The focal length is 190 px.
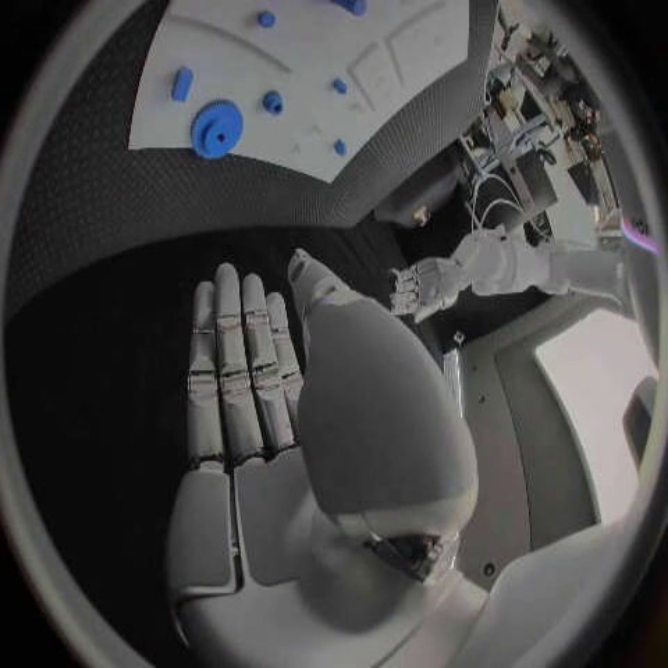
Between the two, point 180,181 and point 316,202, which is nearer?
point 180,181

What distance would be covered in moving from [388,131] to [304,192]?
22.7 cm

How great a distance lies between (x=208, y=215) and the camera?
0.814 feet

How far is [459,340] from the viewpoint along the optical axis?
260.9cm

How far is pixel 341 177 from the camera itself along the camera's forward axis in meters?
0.400

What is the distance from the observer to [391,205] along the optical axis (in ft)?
3.975

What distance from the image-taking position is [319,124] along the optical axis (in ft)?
0.727

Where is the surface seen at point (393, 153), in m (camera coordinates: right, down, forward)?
(0.177, -0.395, 0.405)

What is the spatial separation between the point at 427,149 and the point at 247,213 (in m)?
0.592

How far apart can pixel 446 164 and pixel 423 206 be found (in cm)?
41.8

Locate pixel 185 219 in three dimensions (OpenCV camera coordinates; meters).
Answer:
(-0.220, -0.142, 0.218)

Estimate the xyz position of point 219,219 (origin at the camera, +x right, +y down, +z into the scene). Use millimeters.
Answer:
(-193, -163, 275)

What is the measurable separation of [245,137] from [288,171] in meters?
0.124

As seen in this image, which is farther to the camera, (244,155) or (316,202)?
(316,202)

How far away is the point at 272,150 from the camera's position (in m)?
0.222

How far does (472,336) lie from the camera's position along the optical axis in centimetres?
248.2

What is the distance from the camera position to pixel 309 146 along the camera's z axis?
25.6 centimetres

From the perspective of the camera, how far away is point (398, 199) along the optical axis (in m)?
1.208

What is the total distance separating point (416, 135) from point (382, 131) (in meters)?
0.156

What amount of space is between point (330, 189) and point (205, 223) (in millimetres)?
310
